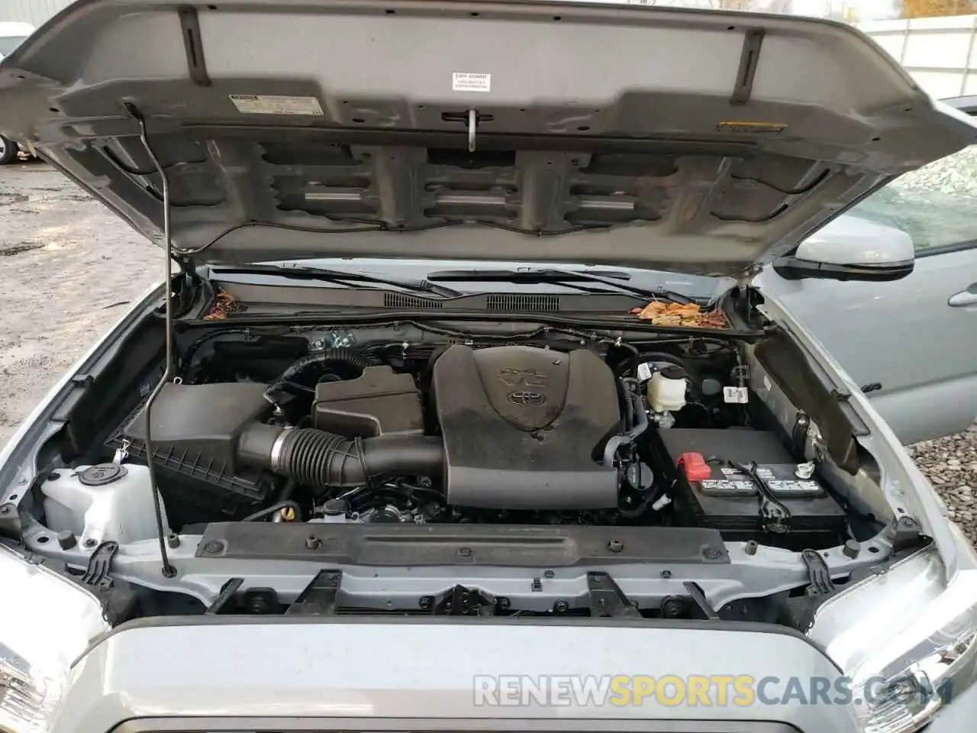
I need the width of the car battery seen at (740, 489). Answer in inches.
About 7.0 in.

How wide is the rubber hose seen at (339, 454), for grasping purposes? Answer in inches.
About 3.2 in.

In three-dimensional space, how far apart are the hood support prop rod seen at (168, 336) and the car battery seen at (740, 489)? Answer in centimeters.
About 89.9 cm.

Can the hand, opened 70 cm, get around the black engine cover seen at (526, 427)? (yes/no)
Yes.

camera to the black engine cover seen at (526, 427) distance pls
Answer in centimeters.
About 172.1 cm.

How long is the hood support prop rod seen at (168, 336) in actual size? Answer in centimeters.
About 67.2 cm.

